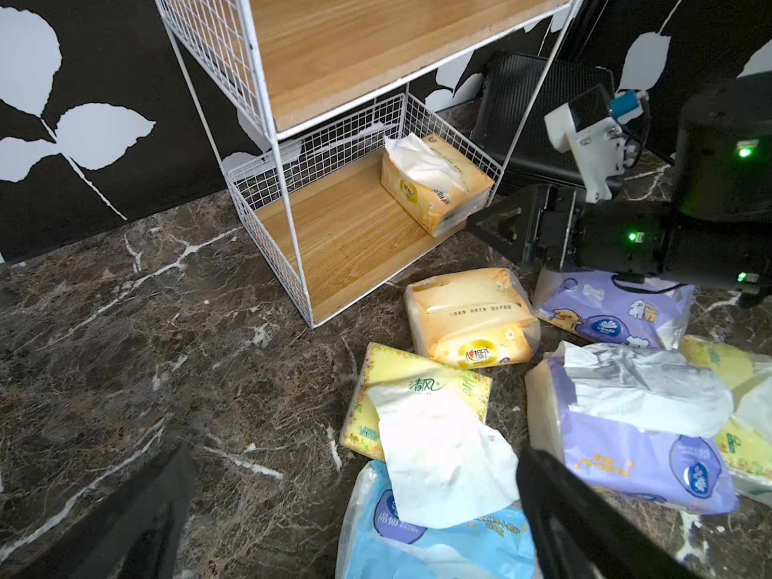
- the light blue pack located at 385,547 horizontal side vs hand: Right
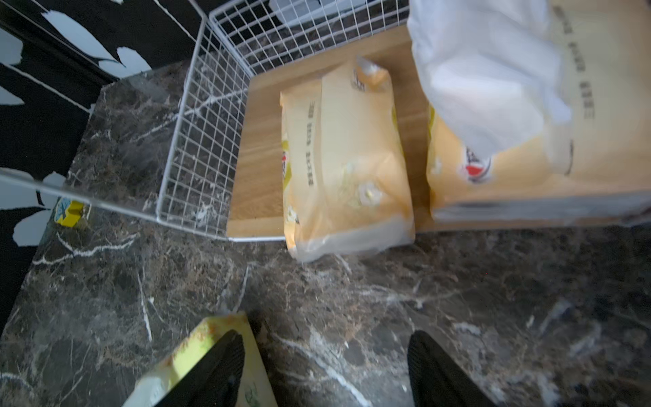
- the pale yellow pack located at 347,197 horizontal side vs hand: Right
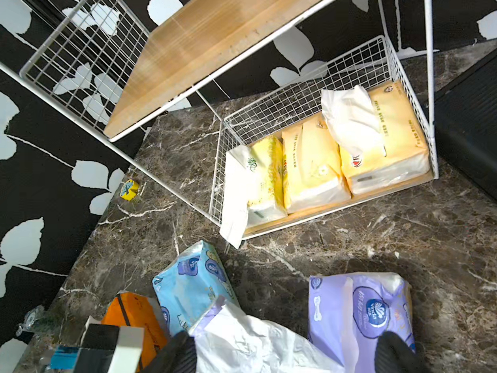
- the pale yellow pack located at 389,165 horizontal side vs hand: Right
